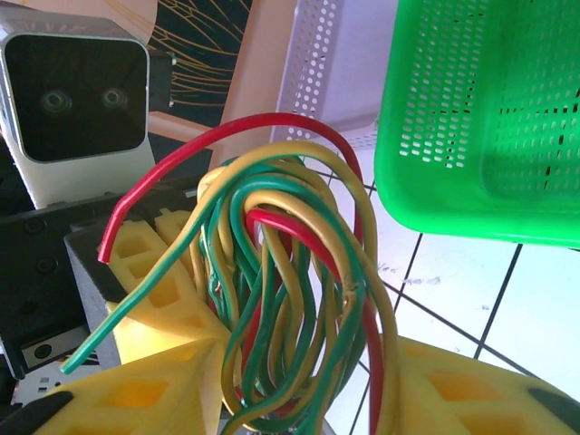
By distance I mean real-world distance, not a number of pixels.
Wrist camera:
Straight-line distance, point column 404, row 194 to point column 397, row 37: 141 mm.
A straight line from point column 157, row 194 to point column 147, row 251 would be 34 mm long.
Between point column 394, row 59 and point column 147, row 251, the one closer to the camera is point column 147, row 251.
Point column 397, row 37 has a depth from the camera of 312 mm.
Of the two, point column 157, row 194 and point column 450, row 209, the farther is point column 450, row 209.
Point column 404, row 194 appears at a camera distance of 291 mm.
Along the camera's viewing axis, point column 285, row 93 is 568 mm out.
